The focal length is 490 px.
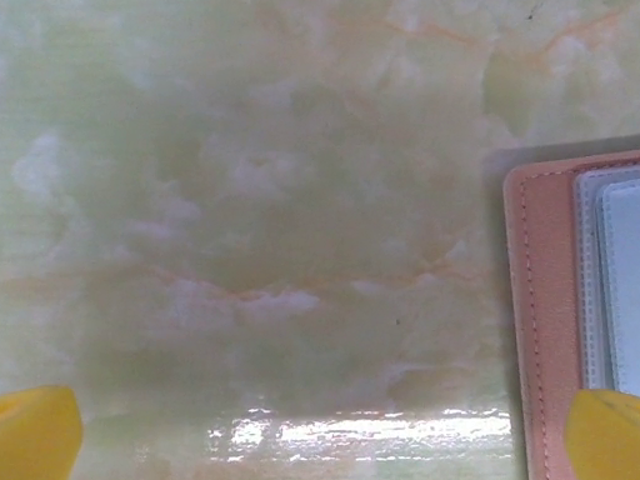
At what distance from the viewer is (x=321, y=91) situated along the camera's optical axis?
114mm

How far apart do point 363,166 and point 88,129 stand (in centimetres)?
6.4

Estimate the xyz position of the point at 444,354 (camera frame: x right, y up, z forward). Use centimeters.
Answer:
(3.1, -2.8, 12.2)

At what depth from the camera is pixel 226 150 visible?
4.47 inches

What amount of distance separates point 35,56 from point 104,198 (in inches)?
1.37

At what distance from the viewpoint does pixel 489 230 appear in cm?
12.0

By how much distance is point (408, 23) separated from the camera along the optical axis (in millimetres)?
114

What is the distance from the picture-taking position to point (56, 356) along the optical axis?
0.377 ft

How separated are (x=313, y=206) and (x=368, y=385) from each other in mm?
46

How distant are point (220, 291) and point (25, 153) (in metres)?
0.05

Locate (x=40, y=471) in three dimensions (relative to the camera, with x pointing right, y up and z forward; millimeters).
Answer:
(-47, -39, 83)

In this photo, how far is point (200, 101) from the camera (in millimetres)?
112

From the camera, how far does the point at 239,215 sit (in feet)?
0.38

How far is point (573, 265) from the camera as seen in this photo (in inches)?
4.69

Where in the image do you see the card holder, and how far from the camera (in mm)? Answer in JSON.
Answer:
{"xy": [616, 304], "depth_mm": 117}
